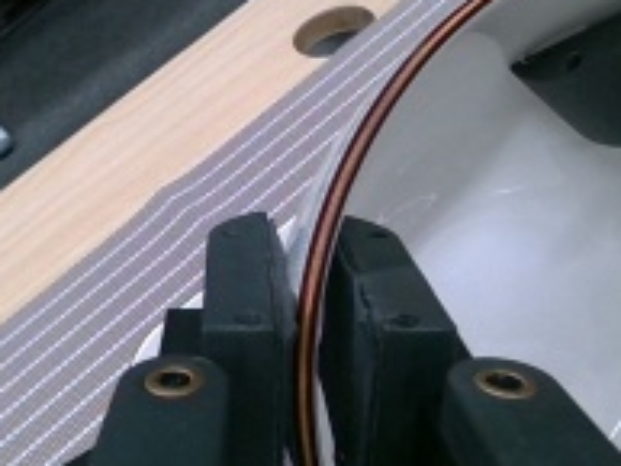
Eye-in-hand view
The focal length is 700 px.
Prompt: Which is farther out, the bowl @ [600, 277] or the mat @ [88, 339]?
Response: mat

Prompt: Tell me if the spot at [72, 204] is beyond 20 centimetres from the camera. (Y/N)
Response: Y

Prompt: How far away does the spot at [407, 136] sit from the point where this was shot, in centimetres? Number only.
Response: 11.5

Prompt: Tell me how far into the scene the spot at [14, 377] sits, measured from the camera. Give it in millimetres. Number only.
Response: 308

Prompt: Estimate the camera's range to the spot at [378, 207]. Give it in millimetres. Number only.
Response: 125

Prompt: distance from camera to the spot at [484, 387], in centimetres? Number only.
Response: 7.0

